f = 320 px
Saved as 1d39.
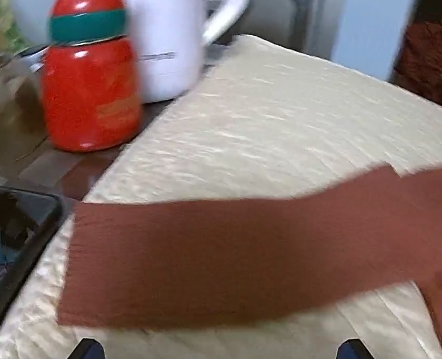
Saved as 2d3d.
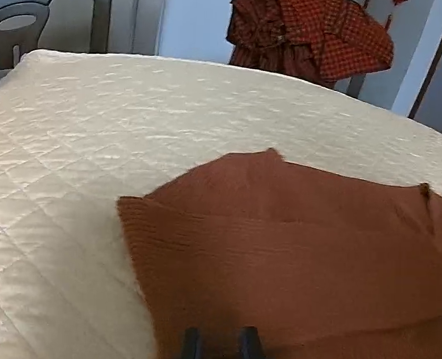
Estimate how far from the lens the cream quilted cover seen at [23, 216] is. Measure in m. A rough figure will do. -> 0.18
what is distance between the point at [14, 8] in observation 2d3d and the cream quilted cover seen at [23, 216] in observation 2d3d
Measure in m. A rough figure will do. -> 0.58
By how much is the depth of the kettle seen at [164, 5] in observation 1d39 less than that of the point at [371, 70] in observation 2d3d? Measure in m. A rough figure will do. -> 0.60
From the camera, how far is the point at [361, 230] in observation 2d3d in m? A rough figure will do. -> 0.22
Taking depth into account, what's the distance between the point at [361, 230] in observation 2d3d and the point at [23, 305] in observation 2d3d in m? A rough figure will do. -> 0.22
